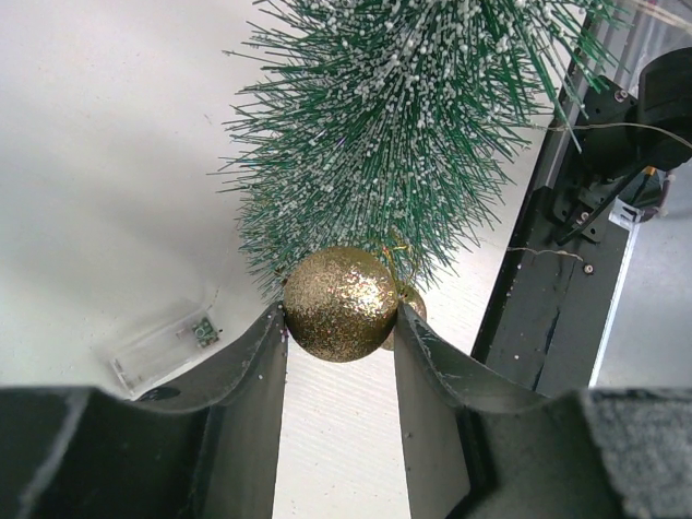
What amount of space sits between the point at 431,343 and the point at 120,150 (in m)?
0.339

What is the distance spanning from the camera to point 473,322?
1.339 feet

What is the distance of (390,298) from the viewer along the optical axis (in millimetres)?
133

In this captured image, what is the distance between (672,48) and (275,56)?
520 millimetres

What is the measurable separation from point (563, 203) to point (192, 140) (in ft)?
1.225

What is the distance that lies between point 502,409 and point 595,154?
1.555 feet

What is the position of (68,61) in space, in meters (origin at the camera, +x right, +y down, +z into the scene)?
(-0.230, -0.163, 0.351)

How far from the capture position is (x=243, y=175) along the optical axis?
37.5 centimetres

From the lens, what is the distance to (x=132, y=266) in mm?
338

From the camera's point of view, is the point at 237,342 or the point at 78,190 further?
the point at 78,190

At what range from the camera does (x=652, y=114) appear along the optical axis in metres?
0.364

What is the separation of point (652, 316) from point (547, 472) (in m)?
0.530

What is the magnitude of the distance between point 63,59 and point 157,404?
0.396 meters

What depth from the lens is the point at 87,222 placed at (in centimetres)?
33.5

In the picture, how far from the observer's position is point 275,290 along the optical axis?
0.366 meters

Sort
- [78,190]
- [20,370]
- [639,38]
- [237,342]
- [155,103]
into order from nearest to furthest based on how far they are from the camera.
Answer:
[237,342], [20,370], [78,190], [155,103], [639,38]

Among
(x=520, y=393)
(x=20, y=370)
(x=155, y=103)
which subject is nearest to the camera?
(x=520, y=393)

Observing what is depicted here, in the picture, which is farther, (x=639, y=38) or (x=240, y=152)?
(x=639, y=38)

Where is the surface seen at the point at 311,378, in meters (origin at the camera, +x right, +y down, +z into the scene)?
(-0.029, 0.100, 0.359)

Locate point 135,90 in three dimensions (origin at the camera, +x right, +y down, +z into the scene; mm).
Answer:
(-179, -144, 362)

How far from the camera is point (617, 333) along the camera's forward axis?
450 mm

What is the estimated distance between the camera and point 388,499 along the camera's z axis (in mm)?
359

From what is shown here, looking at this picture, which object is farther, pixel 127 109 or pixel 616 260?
pixel 616 260
